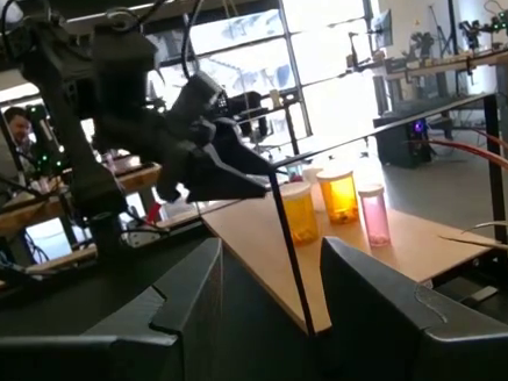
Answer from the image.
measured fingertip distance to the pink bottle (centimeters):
34.5
